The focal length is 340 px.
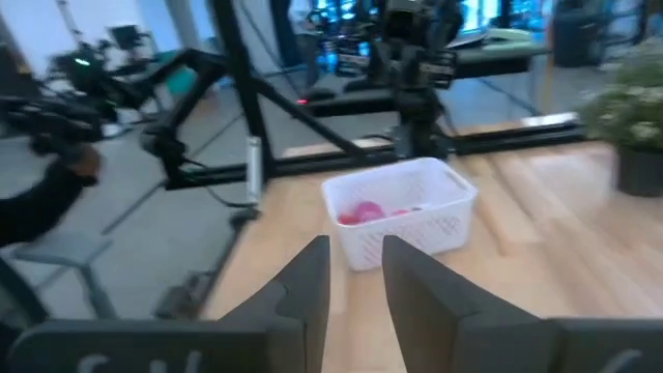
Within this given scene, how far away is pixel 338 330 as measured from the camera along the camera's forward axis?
39.3 centimetres

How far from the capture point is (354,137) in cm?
109.1

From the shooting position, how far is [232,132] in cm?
384.8

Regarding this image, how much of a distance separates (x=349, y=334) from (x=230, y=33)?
0.582 meters

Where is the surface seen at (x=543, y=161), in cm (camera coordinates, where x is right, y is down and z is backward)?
(42.0, -5.4, -65.6)

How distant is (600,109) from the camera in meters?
0.476

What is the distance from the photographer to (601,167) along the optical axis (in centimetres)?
59.9

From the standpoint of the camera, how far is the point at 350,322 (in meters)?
0.399

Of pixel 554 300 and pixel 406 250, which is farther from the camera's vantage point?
pixel 554 300

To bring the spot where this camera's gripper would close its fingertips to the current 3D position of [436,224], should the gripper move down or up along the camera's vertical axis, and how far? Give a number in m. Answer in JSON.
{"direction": "down", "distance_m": 0.029}

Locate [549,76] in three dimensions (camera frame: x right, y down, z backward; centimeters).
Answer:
(230.2, -117.6, -348.3)

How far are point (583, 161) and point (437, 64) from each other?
36.9 centimetres

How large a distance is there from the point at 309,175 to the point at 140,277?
1452 mm

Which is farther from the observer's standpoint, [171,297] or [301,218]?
[301,218]

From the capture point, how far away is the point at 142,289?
5.407 ft

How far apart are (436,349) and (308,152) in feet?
2.708

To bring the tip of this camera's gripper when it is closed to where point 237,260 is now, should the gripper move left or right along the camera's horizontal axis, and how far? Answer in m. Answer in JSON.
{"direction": "left", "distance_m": 0.159}

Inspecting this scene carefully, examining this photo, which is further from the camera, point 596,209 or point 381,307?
point 596,209

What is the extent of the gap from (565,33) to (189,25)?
4509 mm

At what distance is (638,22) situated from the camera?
3.284 meters

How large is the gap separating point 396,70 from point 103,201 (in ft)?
10.339

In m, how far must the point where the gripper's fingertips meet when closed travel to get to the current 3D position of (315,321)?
0.043

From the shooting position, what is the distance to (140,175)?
3242mm

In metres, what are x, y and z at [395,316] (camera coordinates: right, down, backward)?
(0.018, 0.035, -0.093)

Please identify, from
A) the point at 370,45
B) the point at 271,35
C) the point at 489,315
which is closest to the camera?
the point at 489,315

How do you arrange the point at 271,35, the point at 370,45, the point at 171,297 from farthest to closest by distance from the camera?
the point at 271,35 → the point at 370,45 → the point at 171,297

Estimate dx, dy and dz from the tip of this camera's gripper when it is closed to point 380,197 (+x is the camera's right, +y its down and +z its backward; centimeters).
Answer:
(7.5, -0.4, -45.9)
